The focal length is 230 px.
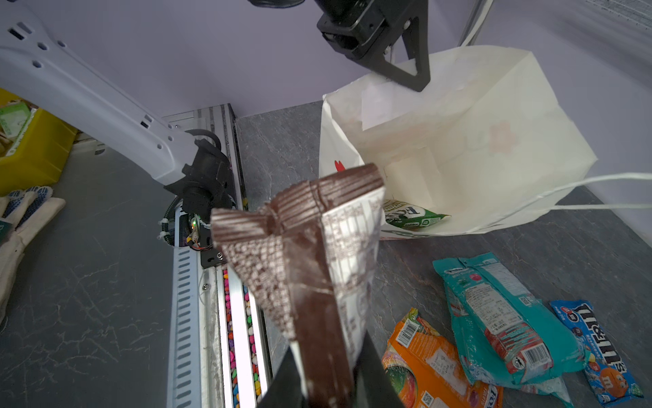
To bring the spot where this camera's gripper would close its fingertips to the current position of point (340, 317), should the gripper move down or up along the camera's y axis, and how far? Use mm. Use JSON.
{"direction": "up", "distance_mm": 20}

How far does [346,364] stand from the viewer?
0.060m

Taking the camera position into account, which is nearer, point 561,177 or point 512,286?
point 561,177

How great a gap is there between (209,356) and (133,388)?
99 mm

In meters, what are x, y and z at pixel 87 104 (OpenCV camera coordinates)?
(-0.250, -0.089, 0.235)

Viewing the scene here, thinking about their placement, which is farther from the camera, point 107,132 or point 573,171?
point 107,132

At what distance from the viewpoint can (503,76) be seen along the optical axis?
0.232 m

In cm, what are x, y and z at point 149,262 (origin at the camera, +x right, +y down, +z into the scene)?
(-31.8, 10.9, 40.2)

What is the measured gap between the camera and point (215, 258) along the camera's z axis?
399 mm

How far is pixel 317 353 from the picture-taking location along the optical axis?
60 mm

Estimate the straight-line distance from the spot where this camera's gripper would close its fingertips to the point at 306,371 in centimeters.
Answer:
3.6

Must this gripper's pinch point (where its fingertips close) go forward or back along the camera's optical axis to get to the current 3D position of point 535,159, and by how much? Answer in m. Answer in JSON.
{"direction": "forward", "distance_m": 0.125}

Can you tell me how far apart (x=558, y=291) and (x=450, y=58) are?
416 mm

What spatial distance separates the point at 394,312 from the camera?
1.194 ft

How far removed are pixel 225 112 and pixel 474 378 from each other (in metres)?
0.705

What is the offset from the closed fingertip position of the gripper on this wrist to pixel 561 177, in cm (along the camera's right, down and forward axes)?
(20.0, -6.5, 10.2)

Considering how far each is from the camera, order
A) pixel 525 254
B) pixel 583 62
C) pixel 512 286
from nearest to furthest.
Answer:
pixel 512 286
pixel 525 254
pixel 583 62

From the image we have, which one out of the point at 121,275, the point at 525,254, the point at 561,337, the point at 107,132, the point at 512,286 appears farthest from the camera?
the point at 525,254

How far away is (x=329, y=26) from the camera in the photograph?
0.176 metres

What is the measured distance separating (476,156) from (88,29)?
694 millimetres

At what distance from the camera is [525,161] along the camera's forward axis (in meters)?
0.227

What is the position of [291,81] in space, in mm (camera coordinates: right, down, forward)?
(-104, -291, 620)

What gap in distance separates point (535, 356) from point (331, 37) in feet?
1.284

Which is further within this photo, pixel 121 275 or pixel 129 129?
pixel 121 275

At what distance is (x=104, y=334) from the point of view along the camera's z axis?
34.4cm

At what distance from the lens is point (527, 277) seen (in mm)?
395

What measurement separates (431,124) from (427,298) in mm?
257
